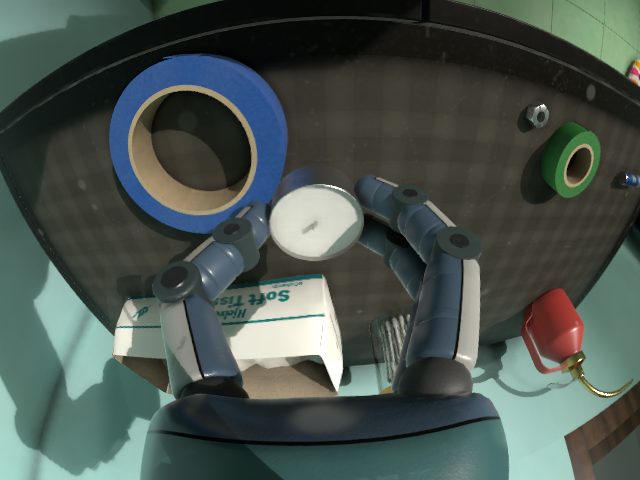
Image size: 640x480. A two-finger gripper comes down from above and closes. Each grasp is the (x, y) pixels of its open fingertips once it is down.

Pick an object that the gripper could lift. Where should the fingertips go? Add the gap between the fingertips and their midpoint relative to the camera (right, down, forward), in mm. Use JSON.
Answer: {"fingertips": [[525, 138], [543, 89]], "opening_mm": 41, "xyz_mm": [155, -91, 141]}

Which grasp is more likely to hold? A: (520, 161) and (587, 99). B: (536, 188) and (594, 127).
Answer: B

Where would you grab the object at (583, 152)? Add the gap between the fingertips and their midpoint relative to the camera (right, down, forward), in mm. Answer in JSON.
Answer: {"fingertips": [[546, 197], [587, 115]], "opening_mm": 85, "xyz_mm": [209, -70, 157]}

